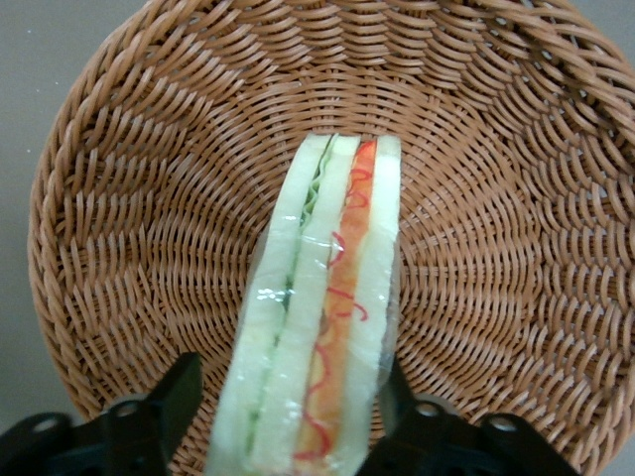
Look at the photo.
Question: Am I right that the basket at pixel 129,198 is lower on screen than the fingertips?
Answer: no

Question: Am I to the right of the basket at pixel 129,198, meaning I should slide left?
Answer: yes

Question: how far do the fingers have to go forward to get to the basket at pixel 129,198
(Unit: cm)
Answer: 5.4

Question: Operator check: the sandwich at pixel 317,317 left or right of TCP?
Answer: right

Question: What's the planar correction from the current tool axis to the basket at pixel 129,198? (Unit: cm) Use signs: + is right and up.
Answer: [-9.0, 6.8]

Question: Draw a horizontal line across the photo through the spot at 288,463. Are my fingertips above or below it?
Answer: above

